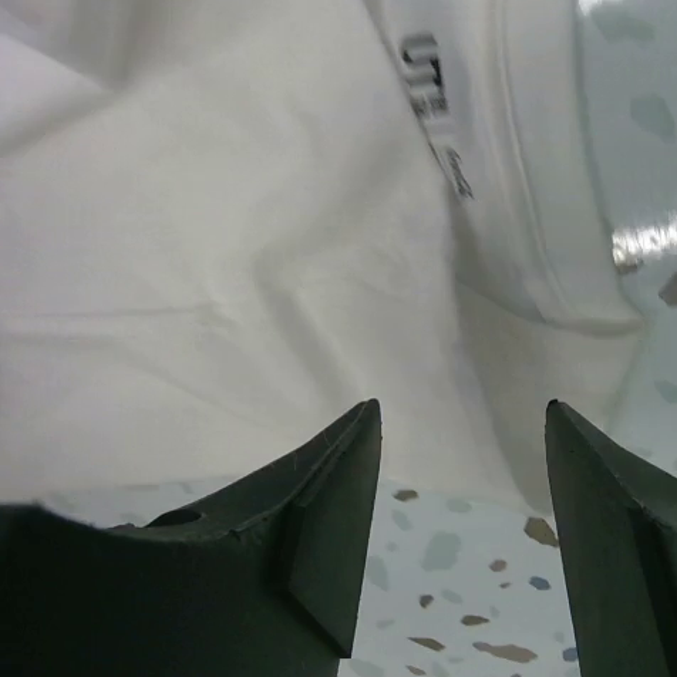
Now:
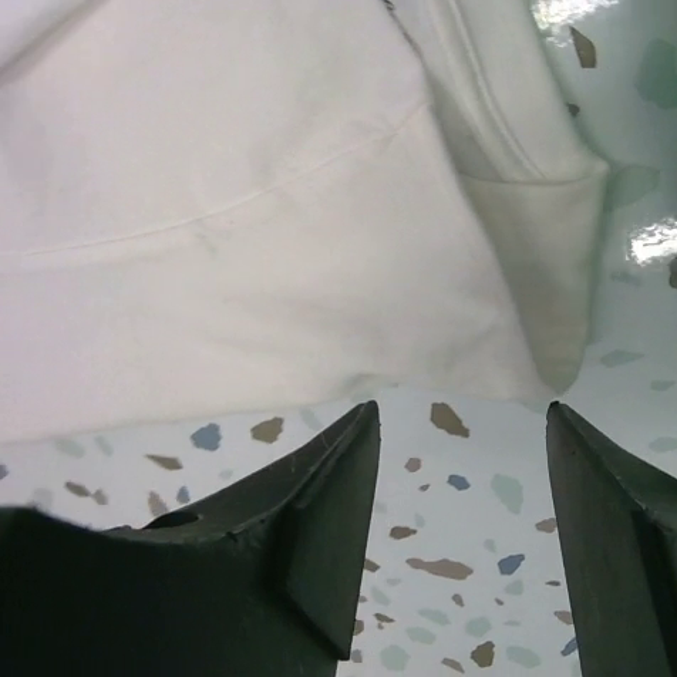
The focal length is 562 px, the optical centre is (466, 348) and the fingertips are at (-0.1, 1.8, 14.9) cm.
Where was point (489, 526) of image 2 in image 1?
[562, 622]
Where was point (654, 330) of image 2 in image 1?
out of view
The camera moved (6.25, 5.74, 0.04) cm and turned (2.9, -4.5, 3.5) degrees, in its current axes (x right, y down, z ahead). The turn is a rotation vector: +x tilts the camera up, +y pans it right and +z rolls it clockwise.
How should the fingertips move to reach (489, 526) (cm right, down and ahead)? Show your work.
Match in image 1: (562, 622)
Lens distortion: small
With the camera's turn undone = (562, 622) rotated by (-2.9, 4.5, -3.5) degrees = (630, 655)
Shift in x = 630 − 489 = 141 px
Pixels from centre = 630 − 466 = 164 px
Depth = (focal length × move right − pixels from centre × move ahead) ÷ shift = (562 × 6.25 − 164 × 0.04) ÷ 141 = (3512.5 − 6.56) ÷ 141 = 3505.94 ÷ 141 = 24.9 cm
Right of the camera = (x − centre x) × depth ÷ focal length = (489 − 466) × 24.9 ÷ 562 = 1.0 cm
Down from the camera = (y − centre y) × depth ÷ focal length = (526 − 348) × 24.9 ÷ 562 = 7.9 cm
From the fingertips = (right, down, depth) − fingertips = (1.0, 7.9, 24.9) − (-0.1, 1.8, 14.9) = (1.1, 6.1, 10.0) cm
Between the fingers? no
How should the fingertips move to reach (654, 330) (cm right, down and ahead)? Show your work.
Match in image 1: out of view, so can't triangulate
Depth ≈ 19.8 cm
Right of the camera = (x − centre x) × depth ÷ focal length = (654 − 466) × 19.8 ÷ 562 = 6.6 cm
Down from the camera = (y − centre y) × depth ÷ focal length = (330 − 348) × 19.8 ÷ 562 = -0.6 cm
From the fingertips = (right, down, depth) − fingertips = (6.6, -0.6, 19.8) − (-0.1, 1.8, 14.9) = (6.7, -2.4, 4.9) cm
Between the fingers? no
